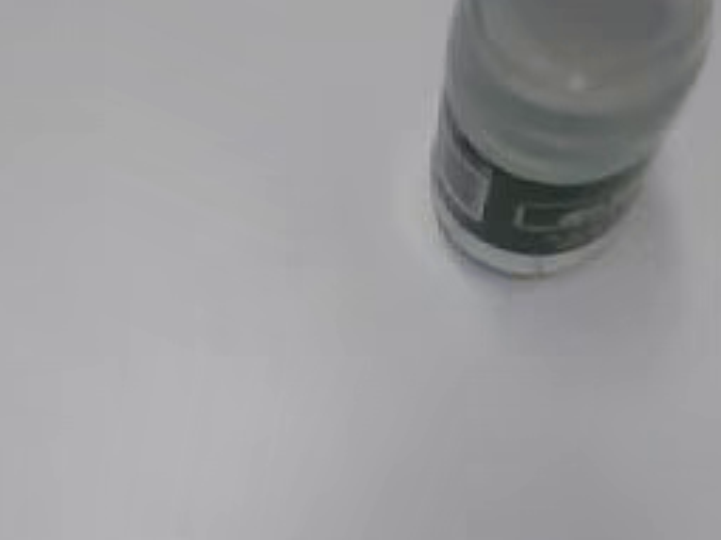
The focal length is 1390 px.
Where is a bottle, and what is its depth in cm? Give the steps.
Location: (578, 38)
Endpoints: (455, 22), (701, 56)
Span in the image = √((701 − 455)² + (56 − 22)²) = 248 px
Physical span ≈ 5.4 cm
Distance from the camera = focal length × physical span ÷ span in the image = 1390 × 5.4 ÷ 248 = 30.3 cm
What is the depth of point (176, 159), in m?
0.43
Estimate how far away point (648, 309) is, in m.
0.41
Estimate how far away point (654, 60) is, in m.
0.30
